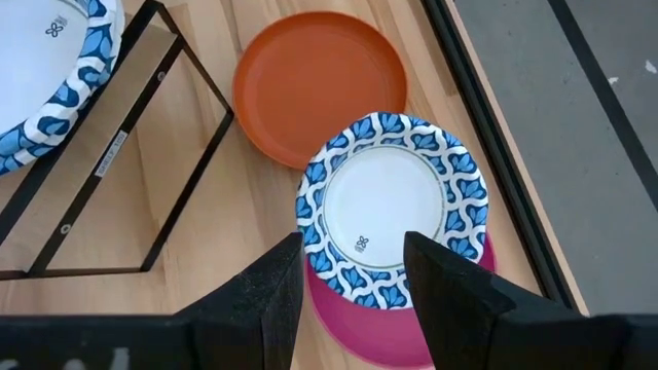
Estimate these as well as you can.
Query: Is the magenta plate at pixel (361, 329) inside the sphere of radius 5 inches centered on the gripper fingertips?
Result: no
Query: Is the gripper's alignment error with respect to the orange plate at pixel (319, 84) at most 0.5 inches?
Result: no
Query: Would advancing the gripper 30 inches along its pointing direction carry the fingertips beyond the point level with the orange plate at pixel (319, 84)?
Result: yes
